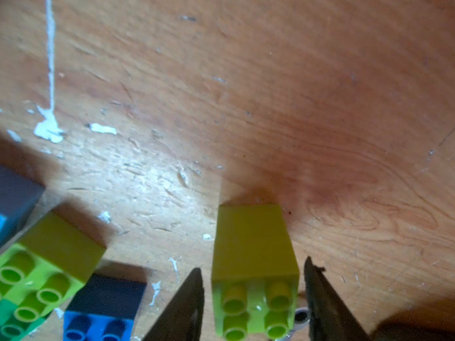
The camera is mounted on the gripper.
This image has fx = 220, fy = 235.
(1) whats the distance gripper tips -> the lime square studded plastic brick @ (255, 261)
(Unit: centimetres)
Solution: 1.8
